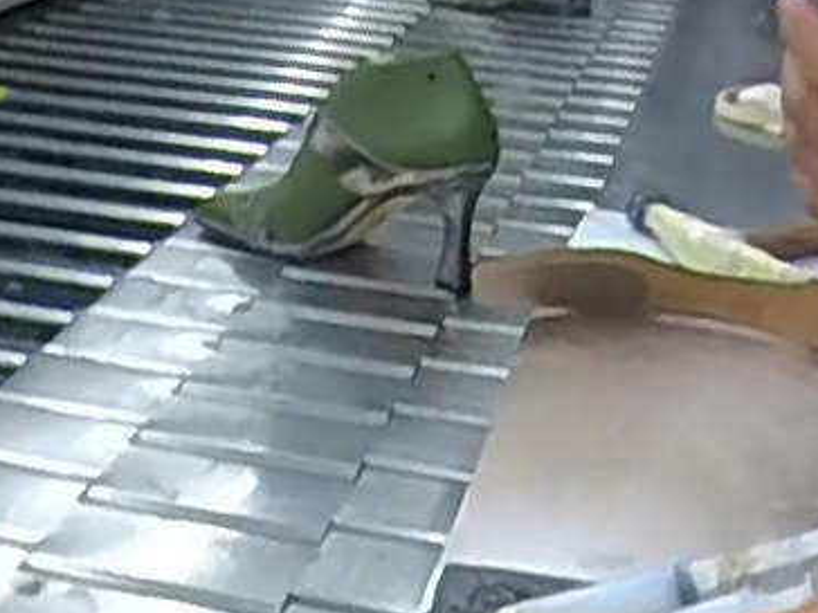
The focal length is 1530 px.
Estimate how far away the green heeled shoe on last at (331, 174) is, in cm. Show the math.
Opposite edges: (195, 211), (476, 211)
Actual span ≈ 19.9 cm
Span in the image = 476 - 195 = 281 px
Distance from the camera = focal length * actual span / span in the image = 1530 * 19.9 / 281 = 108.4 cm
